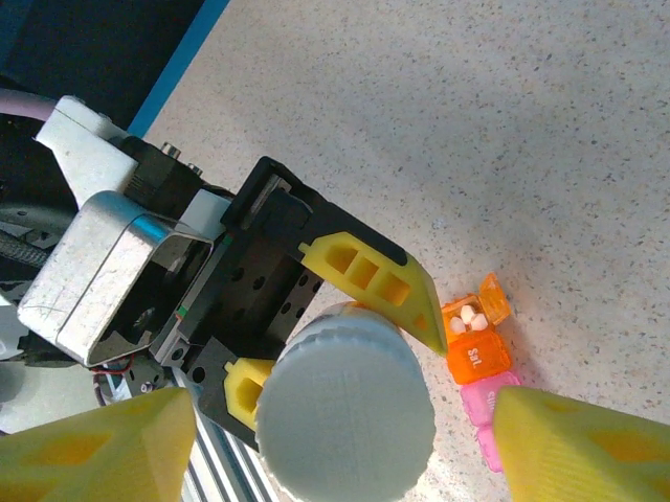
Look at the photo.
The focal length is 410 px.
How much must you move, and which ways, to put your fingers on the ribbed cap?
Right by 1mm, then down by 1mm, then back by 3mm

